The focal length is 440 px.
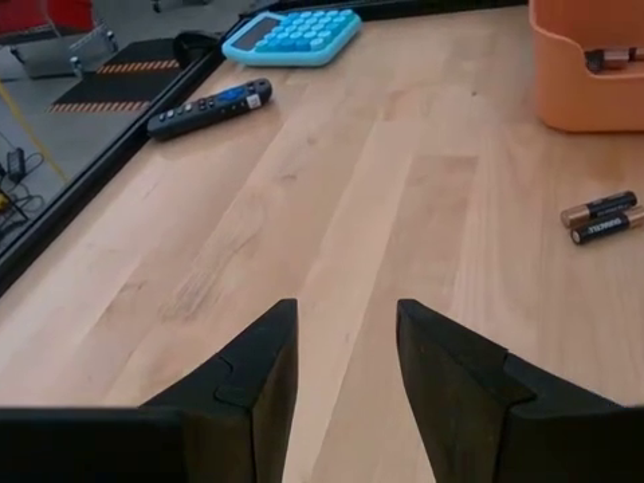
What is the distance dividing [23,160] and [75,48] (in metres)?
1.486

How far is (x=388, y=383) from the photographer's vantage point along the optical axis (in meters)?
0.228

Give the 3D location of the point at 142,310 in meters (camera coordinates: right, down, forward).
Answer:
(-0.127, 0.049, 0.306)

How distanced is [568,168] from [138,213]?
34.9cm

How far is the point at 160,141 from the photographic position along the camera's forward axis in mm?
476

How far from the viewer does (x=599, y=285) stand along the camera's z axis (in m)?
0.238

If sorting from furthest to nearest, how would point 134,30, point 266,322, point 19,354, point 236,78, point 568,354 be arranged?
1. point 134,30
2. point 236,78
3. point 19,354
4. point 568,354
5. point 266,322

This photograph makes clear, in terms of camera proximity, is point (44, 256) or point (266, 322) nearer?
point (266, 322)

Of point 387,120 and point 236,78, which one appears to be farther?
point 236,78

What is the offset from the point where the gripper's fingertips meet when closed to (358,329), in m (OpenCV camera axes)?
(0.014, 0.031, 0.145)

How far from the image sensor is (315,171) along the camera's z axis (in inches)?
14.58

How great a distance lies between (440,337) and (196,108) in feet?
1.464

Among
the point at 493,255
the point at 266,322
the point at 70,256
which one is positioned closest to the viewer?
the point at 266,322

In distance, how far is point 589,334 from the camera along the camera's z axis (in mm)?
221

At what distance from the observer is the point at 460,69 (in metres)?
0.432

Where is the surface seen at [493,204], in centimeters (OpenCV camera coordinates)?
(11.6, -2.5, 29.7)

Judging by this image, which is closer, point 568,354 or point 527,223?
point 568,354

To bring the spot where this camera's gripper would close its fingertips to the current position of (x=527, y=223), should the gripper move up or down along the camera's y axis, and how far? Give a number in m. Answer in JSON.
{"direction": "up", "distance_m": 0.032}

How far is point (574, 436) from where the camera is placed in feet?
0.153

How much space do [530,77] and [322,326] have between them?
303 mm

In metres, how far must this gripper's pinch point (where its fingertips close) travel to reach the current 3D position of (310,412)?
0.137

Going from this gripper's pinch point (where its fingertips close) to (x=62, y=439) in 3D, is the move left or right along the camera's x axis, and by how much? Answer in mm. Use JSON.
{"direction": "left", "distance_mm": 29}

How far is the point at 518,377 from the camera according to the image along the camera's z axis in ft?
0.219

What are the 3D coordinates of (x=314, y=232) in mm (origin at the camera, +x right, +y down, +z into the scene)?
(-6, -6, 319)

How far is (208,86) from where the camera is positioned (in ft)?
1.788

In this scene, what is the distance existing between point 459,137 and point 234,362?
1.081 ft

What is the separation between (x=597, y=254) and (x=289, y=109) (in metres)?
0.318
